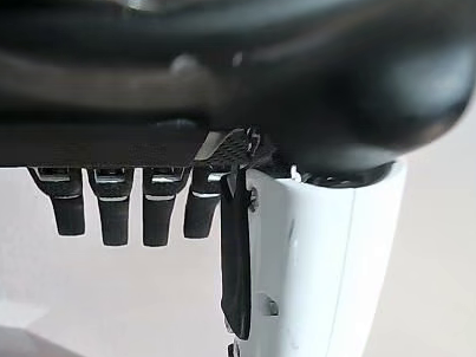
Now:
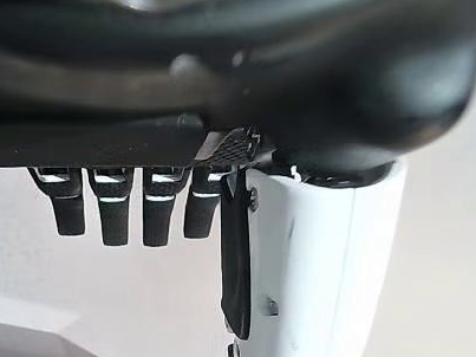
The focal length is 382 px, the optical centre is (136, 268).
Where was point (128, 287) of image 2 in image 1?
[95, 277]
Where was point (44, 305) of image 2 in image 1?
[5, 299]
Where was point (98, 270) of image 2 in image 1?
[61, 260]
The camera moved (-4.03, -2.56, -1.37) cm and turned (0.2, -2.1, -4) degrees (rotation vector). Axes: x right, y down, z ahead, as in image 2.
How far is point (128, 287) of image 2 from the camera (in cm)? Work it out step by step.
In image 1: (95, 277)
Lens distortion: small
Corrected for the turn = (95, 277) rotated by (-0.2, 2.1, 4) degrees = (109, 276)
Shift in x = 109 - 128 = -19 px
Pixels from centre = 109 - 136 = -27 px
Depth = (focal length · move right - pixels from centre · move ahead) / shift = (382 · (-4.03) - (-27) · (-1.37)) / (-19) = (-1539.46 - 36.99) / (-19) = -1576.45 / (-19) = 83.0 cm
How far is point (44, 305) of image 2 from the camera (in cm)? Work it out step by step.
In image 1: (5, 299)
Lens distortion: small
Corrected for the turn = (5, 299) rotated by (-0.2, 2.1, 4) degrees = (19, 291)
Shift in x = 19 - 44 = -25 px
Pixels from centre = 19 - 136 = -117 px
Depth = (focal length · move right - pixels from centre · move ahead) / shift = (382 · (-4.03) - (-117) · (-1.37)) / (-25) = (-1539.46 - 160.29) / (-25) = -1699.75 / (-25) = 68.0 cm
